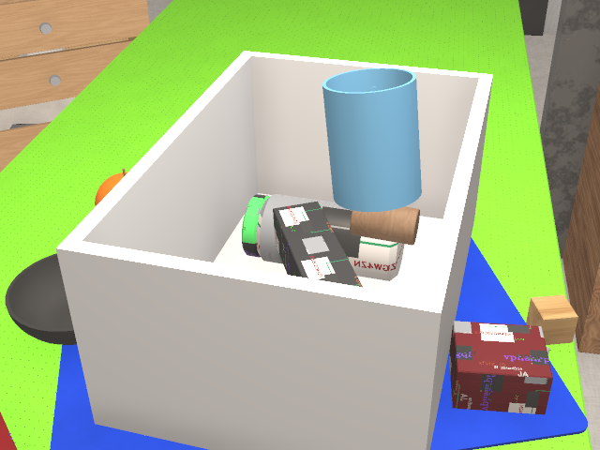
- What would you say the width of the cylinder @ (387, 225) is? (in millimeters)
- Maybe 27 mm.
- How long is the mug @ (373, 139) in reality? (in millimeters)
- close to 134 mm
- Give the true size of the cylinder @ (387, 225) along its longest axis. (in millimeters)
- Estimated 59 mm.
- Please work out how wide the box @ (499, 367) is. (in millimeters)
- Roughly 77 mm.
- For a two-finger grasp, how wide is the mug @ (373, 139)? (in millimeters)
- Roughly 78 mm.
- Looking at the picture, what's the actual width of the block @ (553, 318)? (in millimeters)
- 47 mm wide.
